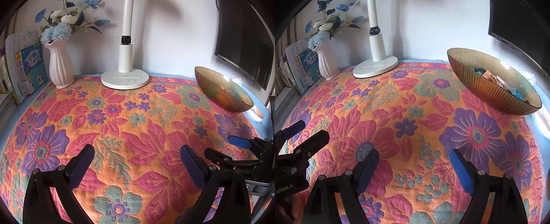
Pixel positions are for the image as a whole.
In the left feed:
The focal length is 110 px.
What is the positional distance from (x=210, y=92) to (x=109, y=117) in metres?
0.274

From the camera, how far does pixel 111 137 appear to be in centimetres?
16.6

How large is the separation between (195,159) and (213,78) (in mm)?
460

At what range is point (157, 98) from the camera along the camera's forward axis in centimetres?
26.4

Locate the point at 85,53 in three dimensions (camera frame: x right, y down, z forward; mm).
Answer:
(-211, -255, 349)

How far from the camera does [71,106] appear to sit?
0.215 meters

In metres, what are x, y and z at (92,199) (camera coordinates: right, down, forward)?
(-0.053, 0.102, 0.089)

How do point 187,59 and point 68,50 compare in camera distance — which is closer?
point 68,50

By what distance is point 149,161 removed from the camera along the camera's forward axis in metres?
0.138

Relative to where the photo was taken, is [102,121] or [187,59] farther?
[187,59]

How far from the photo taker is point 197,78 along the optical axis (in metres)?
0.287

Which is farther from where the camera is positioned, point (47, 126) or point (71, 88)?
point (71, 88)

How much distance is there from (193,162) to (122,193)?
89mm

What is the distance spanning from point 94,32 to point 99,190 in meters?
0.472

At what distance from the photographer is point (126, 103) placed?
23.6cm

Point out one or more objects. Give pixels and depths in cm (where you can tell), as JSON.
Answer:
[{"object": "pink fluted vase", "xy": [61, 67], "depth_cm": 24.1}, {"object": "dark monitor", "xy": [246, 39]}, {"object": "white desk lamp", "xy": [125, 79], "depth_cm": 30.3}, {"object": "bowl", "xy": [221, 93], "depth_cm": 20.2}]

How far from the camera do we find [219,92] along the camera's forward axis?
20.7 centimetres

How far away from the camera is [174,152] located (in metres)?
0.151
